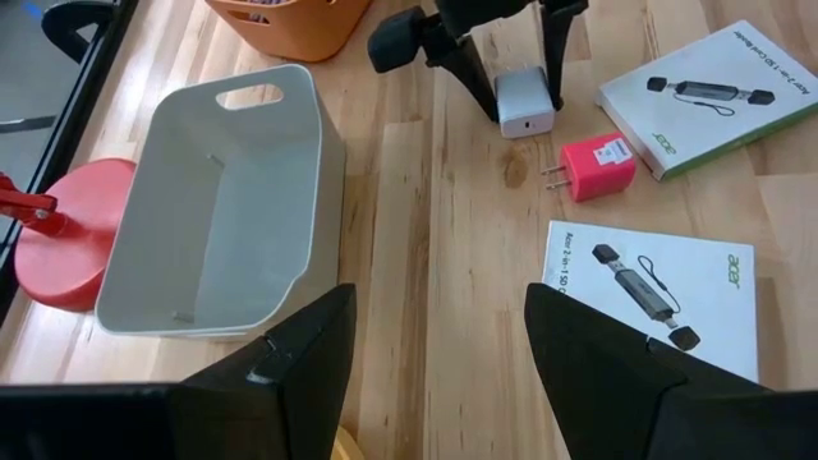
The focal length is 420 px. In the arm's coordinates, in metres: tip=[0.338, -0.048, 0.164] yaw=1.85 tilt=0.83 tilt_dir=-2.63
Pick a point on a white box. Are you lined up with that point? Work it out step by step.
White box: at (720, 93)
Spot straight below the gripper: (498, 380)
Error right in the image ≈ 0.174 m
Error up in the image ≈ 0.184 m
Image right, in the arm's axes = (cos(yaw), sin(yaw)) = (cos(1.85), sin(1.85)) = (-0.276, 0.961)
Image up, in the arm's axes = (-sin(yaw), cos(yaw)) = (-0.961, -0.276)
Move = error right · image right + error up · image up = 0.174 · (-0.276, 0.961) + 0.184 · (-0.961, -0.276) = (-0.225, 0.116) m
Target = tip + move = (0.338, -0.048) + (-0.225, 0.116) = (0.113, 0.068) m
Length of the move = √((-0.225)² + 0.116²) = 0.253 m
Lined up (within 0.02 m)? 0.253 ≥ 0.02, so no
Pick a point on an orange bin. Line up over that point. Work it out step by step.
Orange bin: at (297, 30)
Spot straight below the gripper: (498, 380)
Error right in the image ≈ -0.149 m
Error up in the image ≈ 0.303 m
Image right, in the arm's axes = (cos(yaw), sin(yaw)) = (cos(1.85), sin(1.85)) = (-0.276, 0.961)
Image up, in the arm's axes = (-sin(yaw), cos(yaw)) = (-0.961, -0.276)
Move = error right · image right + error up · image up = -0.149 · (-0.276, 0.961) + 0.303 · (-0.961, -0.276) = (-0.250, -0.227) m
Target = tip + move = (0.338, -0.048) + (-0.250, -0.227) = (0.088, -0.275) m
Length of the move = √((-0.250)² + (-0.227)²) = 0.338 m
Lined up already (within 0.02 m)? 0.338 ≥ 0.02, so no
